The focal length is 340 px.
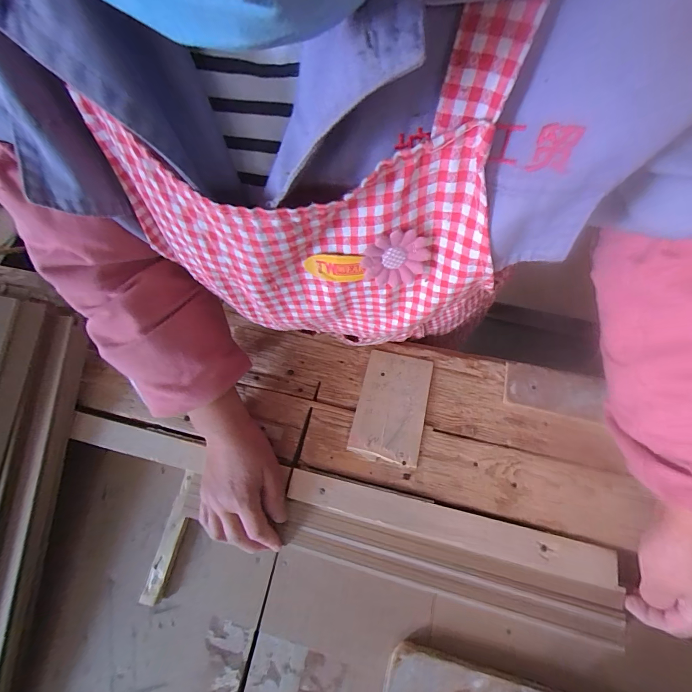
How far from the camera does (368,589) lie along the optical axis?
0.370 metres

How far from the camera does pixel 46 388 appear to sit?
1.305 feet

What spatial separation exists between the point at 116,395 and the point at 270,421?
0.212 m

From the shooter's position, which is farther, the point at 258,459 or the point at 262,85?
the point at 258,459

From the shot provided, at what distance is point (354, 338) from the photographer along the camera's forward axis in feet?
1.298

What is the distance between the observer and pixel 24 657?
1.161 ft

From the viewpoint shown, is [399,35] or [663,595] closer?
[399,35]

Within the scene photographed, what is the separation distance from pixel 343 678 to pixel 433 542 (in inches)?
6.62

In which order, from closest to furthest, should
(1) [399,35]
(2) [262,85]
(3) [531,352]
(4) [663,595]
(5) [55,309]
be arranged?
(1) [399,35] < (2) [262,85] < (4) [663,595] < (5) [55,309] < (3) [531,352]

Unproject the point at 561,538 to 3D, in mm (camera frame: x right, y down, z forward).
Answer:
(219, 196, 343)

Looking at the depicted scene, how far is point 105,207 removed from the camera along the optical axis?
8.84 inches

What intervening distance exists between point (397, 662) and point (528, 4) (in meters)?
0.491

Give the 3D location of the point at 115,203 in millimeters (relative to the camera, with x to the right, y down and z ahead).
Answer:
(-155, -95, 227)

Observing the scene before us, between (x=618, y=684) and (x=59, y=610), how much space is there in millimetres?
586

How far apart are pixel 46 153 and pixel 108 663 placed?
19.66 inches

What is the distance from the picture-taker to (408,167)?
0.163 meters

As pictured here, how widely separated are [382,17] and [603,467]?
0.438 m

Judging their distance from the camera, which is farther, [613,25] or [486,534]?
[486,534]

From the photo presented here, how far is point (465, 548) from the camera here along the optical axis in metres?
0.356

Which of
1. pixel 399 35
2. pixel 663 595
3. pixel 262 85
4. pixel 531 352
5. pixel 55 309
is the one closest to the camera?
pixel 399 35

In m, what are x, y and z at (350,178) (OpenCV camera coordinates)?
(0.002, -0.088, 0.177)

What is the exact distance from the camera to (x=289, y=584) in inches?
15.10

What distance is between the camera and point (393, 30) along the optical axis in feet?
0.346
